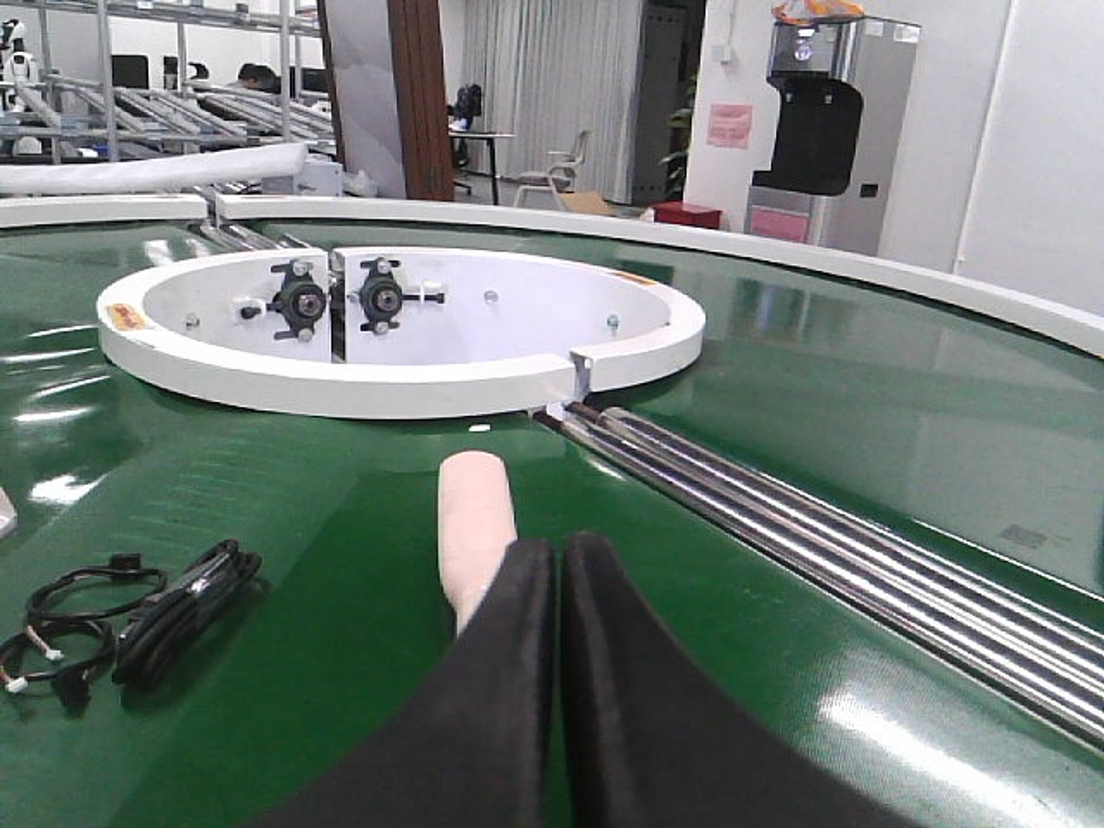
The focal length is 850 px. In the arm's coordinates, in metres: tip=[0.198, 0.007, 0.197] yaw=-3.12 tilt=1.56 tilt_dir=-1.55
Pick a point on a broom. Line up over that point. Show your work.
Broom: pixel (475, 526)
Spot straight below the gripper: below the image
Error right in the image ~ -0.023 m
Error up in the image ~ 0.256 m
Image right, in the arm's axes = (cos(yaw), sin(yaw)) = (cos(-3.12), sin(-3.12)) = (-1.000, -0.022)
Image up, in the arm's axes = (-sin(yaw), cos(yaw)) = (0.022, -1.000)
Move = error right * image right + error up * image up = -0.023 * (-1.000, -0.022) + 0.256 * (0.022, -1.000) = (0.029, -0.255) m
Goal = tip + move = (0.198, 0.007) + (0.029, -0.255) = (0.227, -0.248) m
Length of the move = sqrt(0.029**2 + (-0.255)**2) = 0.257 m
Lined up already (within 0.02 m)? 0.257 >= 0.02, so no
